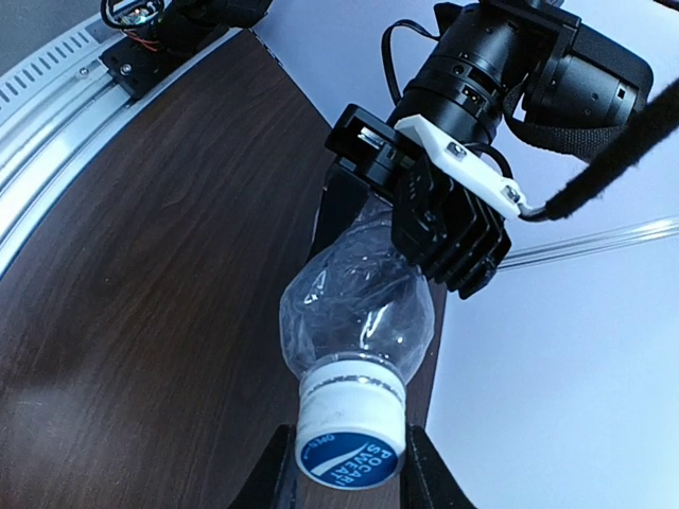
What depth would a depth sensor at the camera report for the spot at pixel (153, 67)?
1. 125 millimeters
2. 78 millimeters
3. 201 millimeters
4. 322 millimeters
4
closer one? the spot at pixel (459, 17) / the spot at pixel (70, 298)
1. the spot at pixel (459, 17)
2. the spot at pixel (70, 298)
1
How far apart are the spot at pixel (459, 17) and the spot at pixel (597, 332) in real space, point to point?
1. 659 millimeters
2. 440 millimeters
1
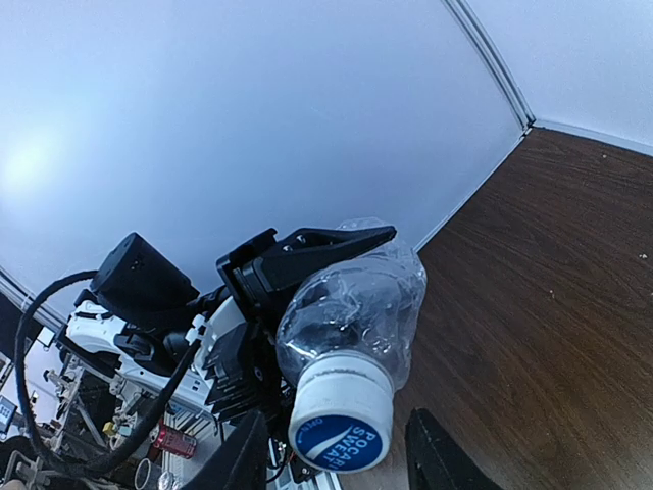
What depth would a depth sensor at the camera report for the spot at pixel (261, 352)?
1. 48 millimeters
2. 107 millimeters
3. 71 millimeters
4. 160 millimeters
4
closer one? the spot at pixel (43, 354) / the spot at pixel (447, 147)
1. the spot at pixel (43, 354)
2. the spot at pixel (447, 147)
2
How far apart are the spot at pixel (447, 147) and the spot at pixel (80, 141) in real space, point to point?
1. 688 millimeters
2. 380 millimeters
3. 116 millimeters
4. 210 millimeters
1
